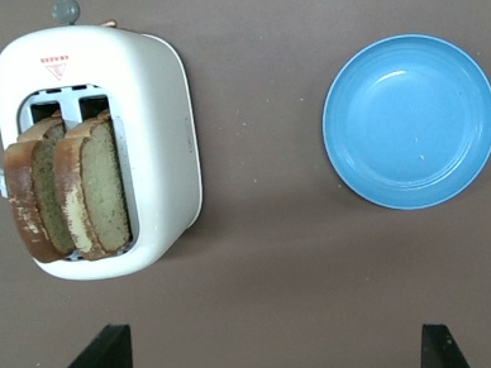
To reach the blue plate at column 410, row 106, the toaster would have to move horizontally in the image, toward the right.
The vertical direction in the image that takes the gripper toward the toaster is up.
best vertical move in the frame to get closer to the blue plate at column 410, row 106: up
